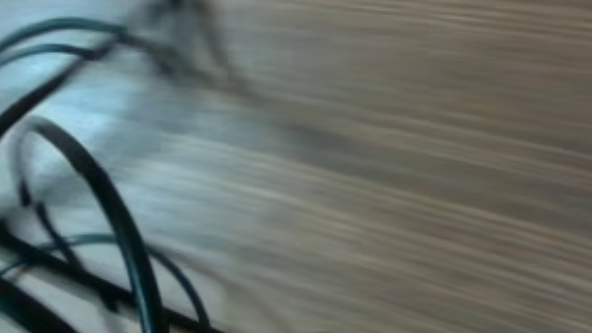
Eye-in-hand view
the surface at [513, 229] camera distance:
231 mm
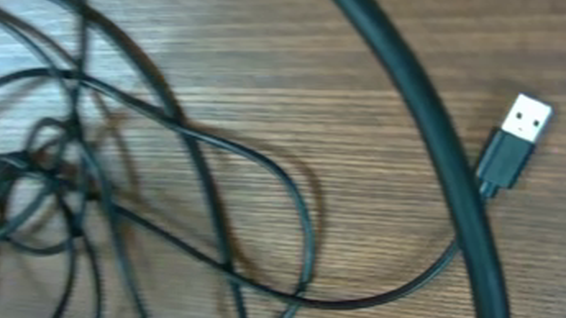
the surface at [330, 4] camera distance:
190 mm
